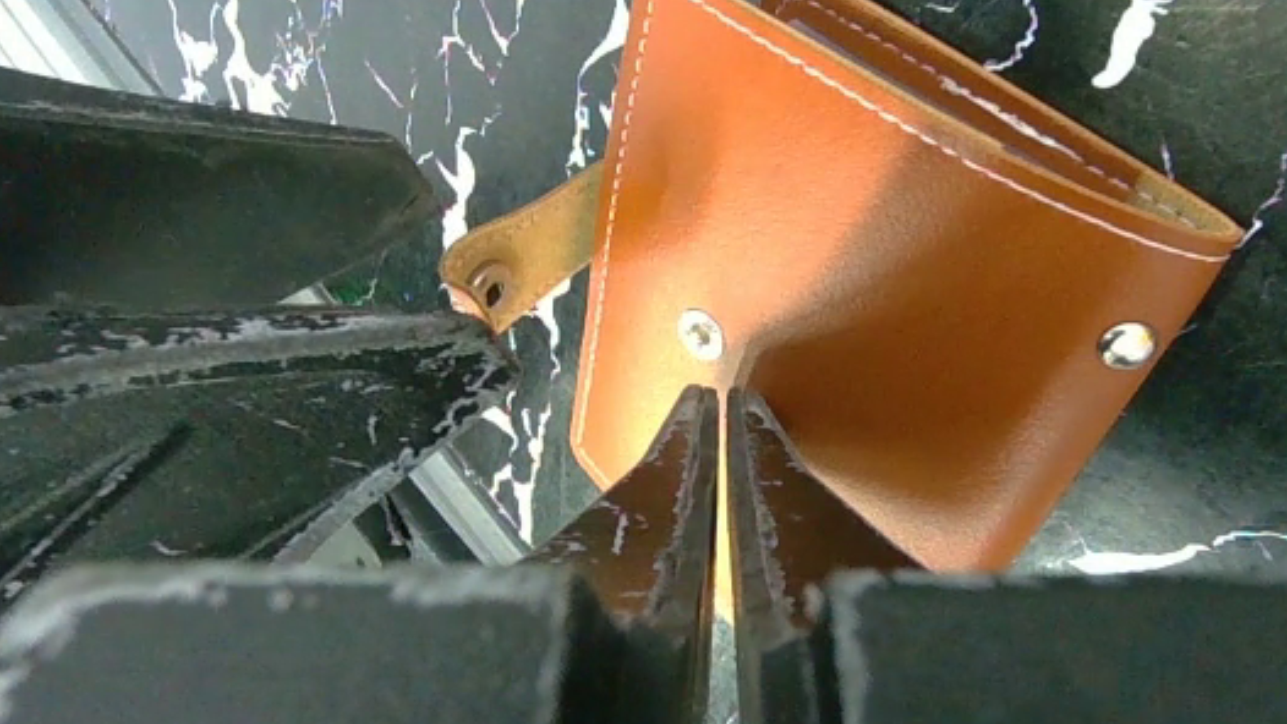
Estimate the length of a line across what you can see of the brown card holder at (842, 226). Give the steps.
True size ≈ 8.0 cm
Edges: (610, 154), (1082, 461)
Size in pixels = sqrt((1082 - 610)^2 + (461 - 154)^2) = 563 px
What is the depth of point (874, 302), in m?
0.124
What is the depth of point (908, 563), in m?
0.084
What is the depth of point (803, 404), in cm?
14.0
